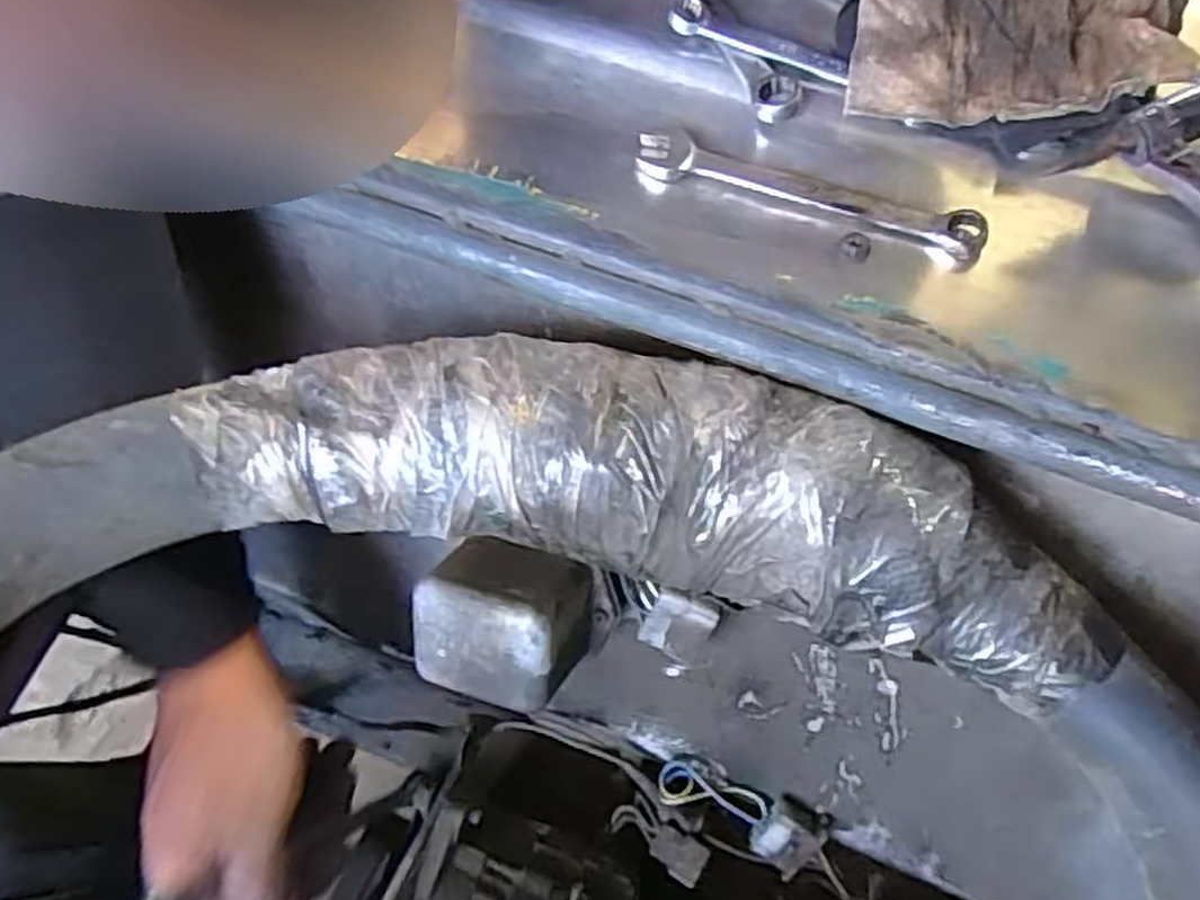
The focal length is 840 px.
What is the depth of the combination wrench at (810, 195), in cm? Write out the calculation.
Opposite edges: (636, 147), (987, 242)
Actual size across the view ≈ 15.1 cm
Size in pixels = √((987 − 636)² + (242 − 147)²) = 364 px
Distance = focal length × actual size ÷ size in pixels = 840 × 15.1 ÷ 364 = 34.8 cm
